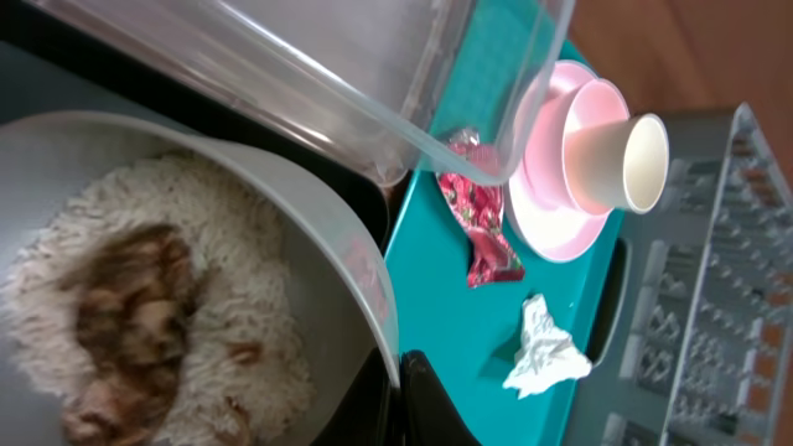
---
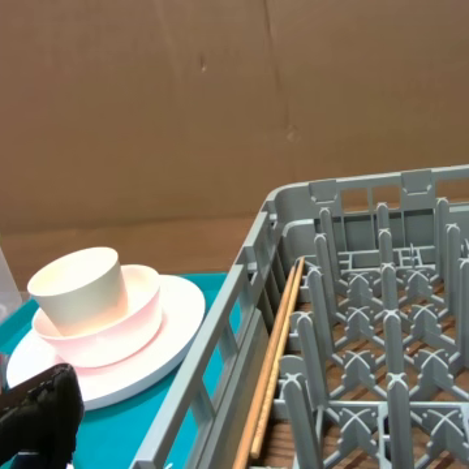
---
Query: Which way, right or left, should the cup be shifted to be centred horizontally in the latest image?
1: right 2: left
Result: 1
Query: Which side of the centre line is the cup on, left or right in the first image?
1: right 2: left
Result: 1
